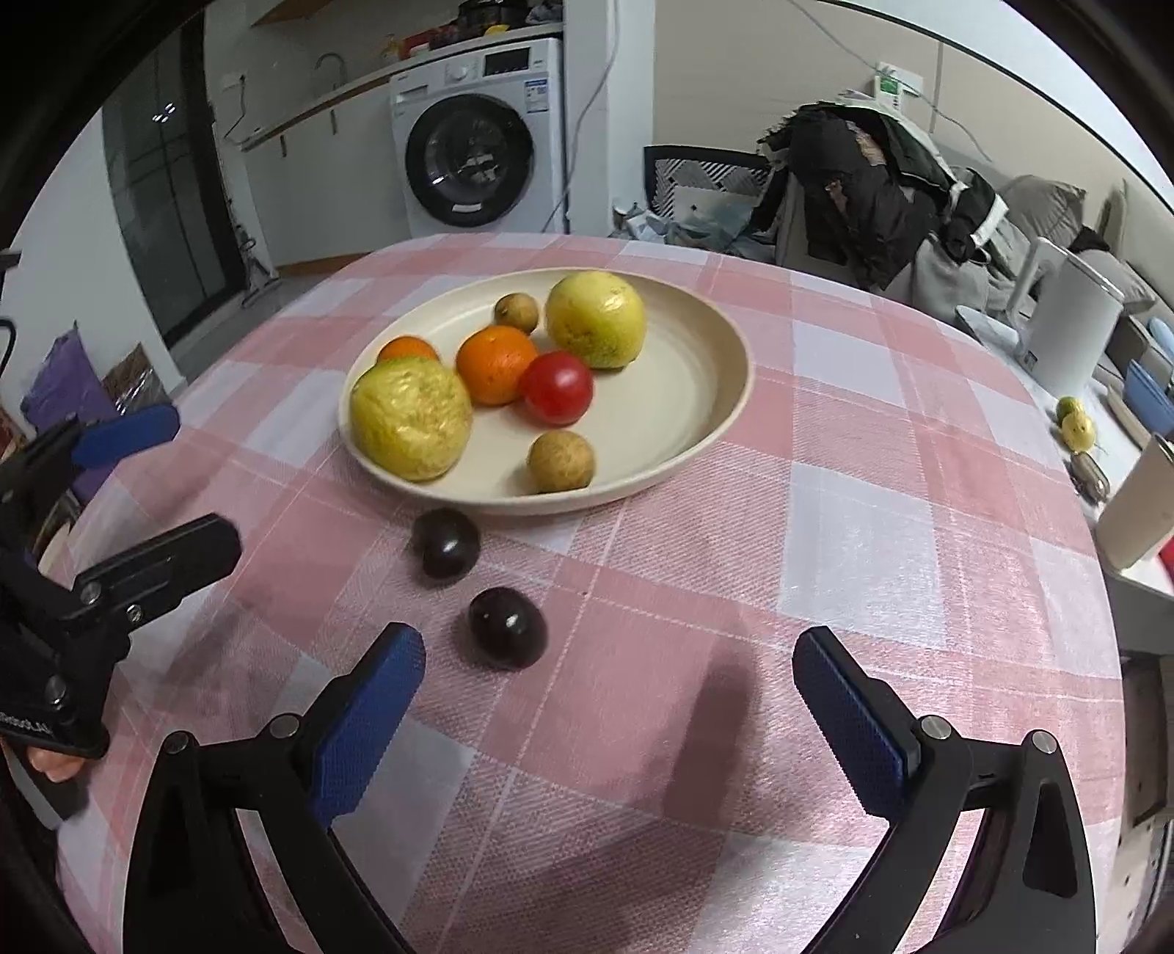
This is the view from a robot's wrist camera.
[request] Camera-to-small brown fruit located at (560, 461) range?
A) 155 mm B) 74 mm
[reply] A
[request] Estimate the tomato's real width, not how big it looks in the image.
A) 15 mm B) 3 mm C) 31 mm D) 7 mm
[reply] C
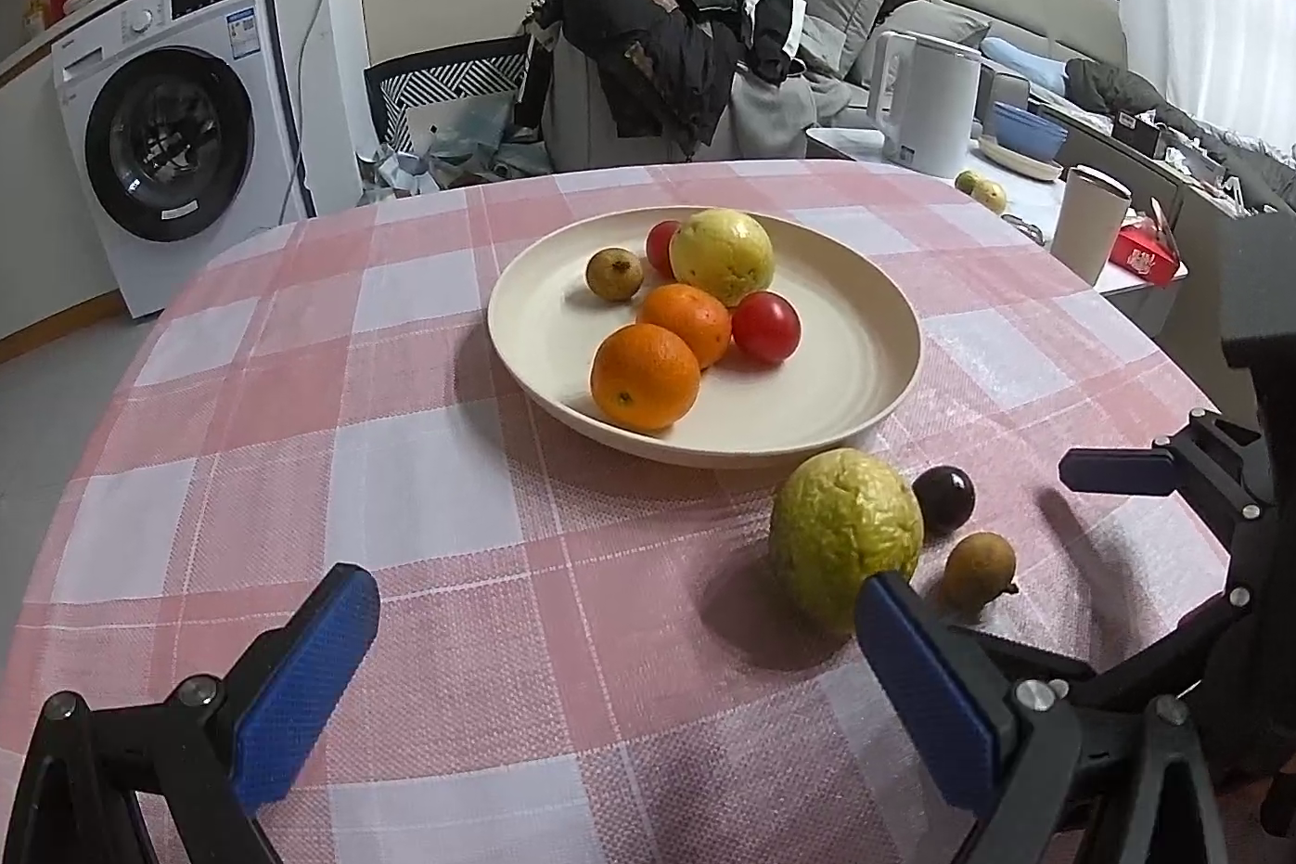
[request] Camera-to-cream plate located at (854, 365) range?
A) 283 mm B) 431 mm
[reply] A
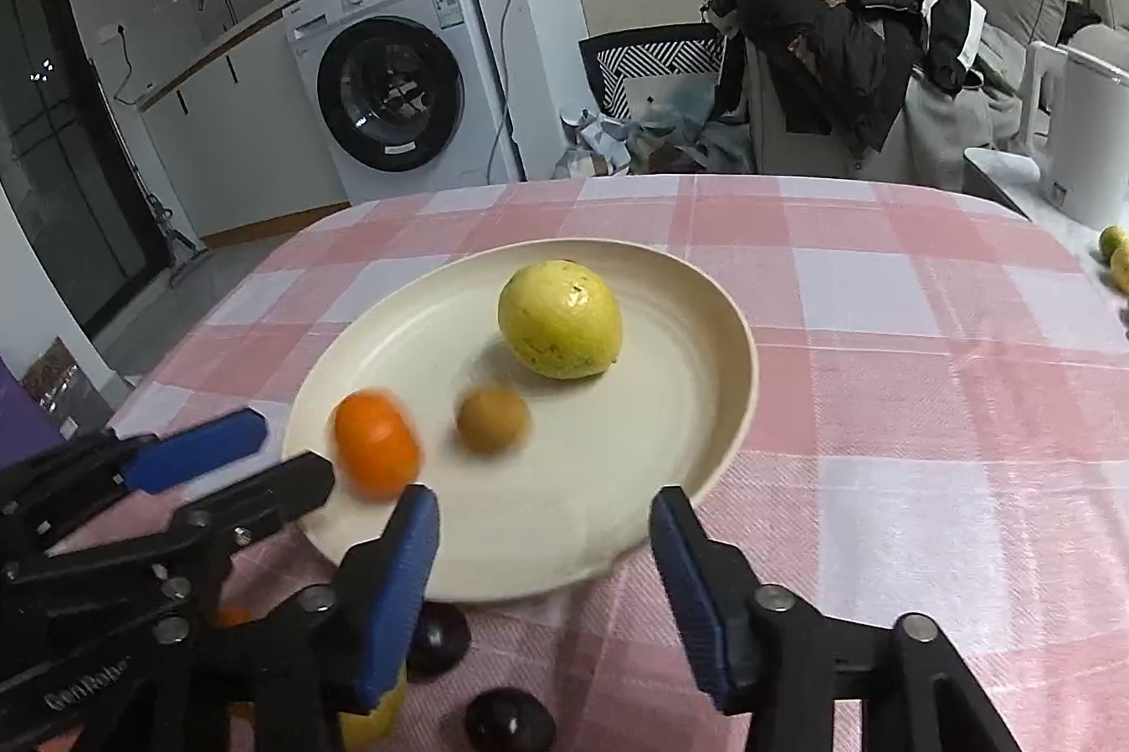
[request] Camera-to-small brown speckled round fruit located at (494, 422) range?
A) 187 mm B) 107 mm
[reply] A
